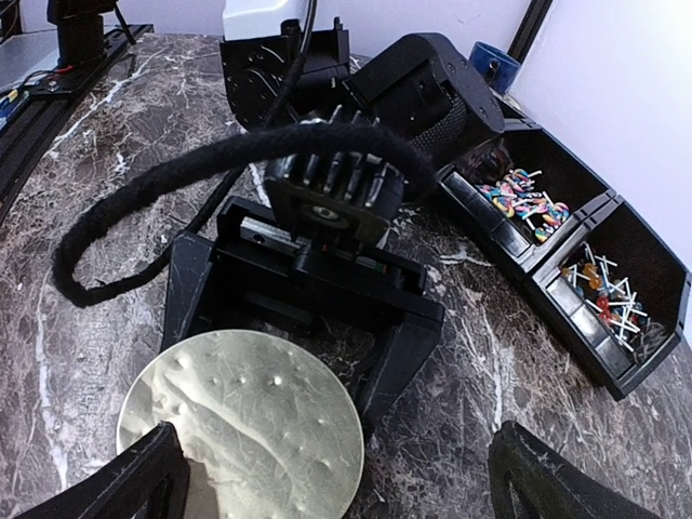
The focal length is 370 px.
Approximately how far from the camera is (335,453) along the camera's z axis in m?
0.109

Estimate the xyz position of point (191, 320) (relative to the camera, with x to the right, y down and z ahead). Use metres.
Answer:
(-0.058, 0.025, 0.142)

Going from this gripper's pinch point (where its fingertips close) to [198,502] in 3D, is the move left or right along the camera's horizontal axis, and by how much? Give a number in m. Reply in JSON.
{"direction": "left", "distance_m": 0.040}

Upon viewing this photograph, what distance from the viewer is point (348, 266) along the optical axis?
15.9 centimetres

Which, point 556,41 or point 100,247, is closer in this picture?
point 100,247

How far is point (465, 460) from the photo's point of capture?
18.1cm

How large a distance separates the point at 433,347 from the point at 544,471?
0.086m

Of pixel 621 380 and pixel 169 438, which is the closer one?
pixel 169 438

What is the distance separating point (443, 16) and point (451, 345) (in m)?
0.668

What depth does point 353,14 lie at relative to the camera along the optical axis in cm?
58.6

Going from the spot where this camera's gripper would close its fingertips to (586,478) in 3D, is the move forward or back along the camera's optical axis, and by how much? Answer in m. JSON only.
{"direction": "back", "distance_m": 0.036}

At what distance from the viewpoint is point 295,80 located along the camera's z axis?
0.186 meters

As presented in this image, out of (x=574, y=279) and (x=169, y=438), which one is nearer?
(x=169, y=438)

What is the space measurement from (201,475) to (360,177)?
0.095 m

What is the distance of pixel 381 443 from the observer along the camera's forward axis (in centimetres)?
17.9

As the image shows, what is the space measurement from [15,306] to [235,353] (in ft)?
0.536

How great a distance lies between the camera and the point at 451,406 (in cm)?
20.3

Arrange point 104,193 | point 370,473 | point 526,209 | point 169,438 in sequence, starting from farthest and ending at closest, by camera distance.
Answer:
point 526,209
point 104,193
point 370,473
point 169,438

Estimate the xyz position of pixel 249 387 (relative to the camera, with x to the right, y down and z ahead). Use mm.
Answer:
(-29, 44, 119)

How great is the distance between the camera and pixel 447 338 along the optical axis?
0.235m

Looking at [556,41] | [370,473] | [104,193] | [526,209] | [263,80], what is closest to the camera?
[370,473]

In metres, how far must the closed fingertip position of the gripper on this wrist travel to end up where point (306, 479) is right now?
0.019

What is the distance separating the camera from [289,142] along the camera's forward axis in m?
0.070

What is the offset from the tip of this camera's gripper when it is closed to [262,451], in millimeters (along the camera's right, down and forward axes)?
(-23, 8, 10)

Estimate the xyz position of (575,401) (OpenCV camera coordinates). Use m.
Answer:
(0.179, 0.106, 0.223)

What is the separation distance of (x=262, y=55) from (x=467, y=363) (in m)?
0.228

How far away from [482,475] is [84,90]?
0.515m
